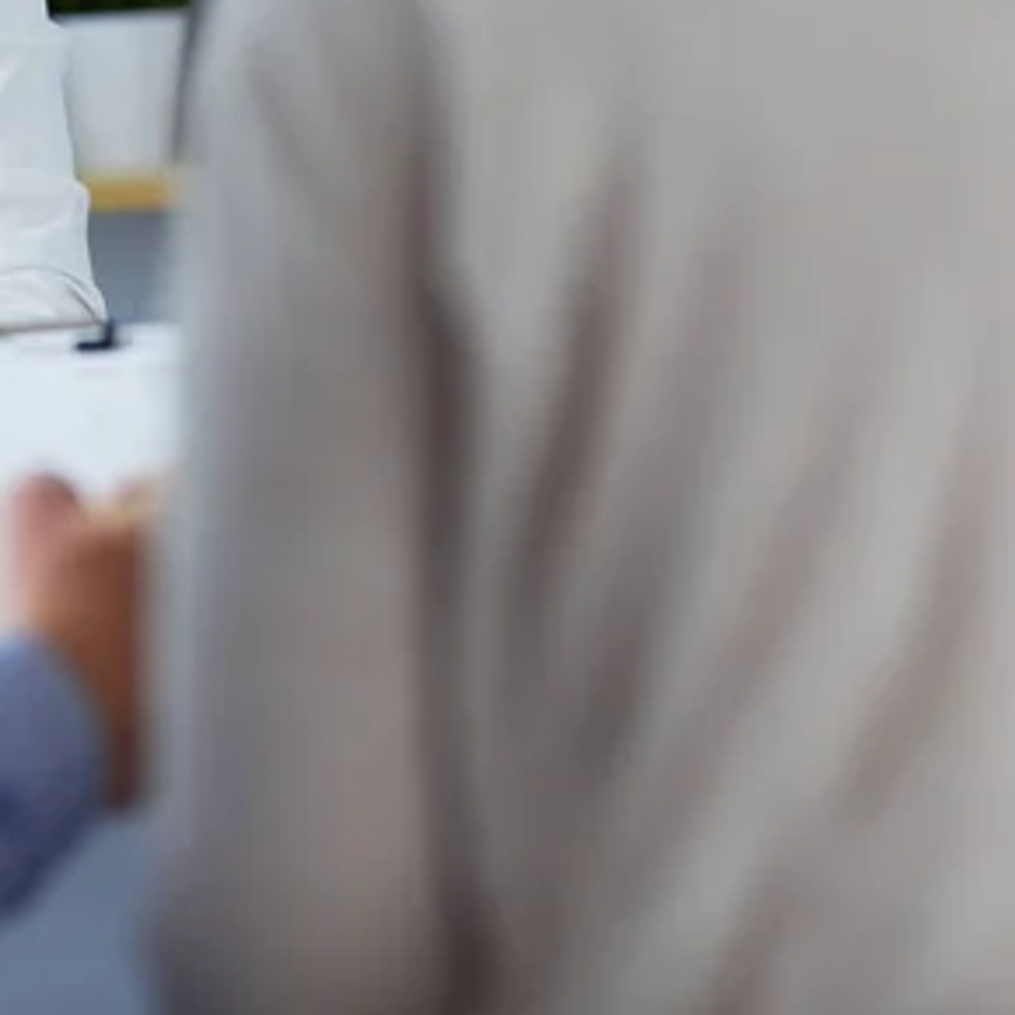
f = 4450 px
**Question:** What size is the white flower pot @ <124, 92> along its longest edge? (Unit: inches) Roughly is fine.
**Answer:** 4 in

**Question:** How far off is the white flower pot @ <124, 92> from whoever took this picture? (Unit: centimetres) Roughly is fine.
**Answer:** 287 cm

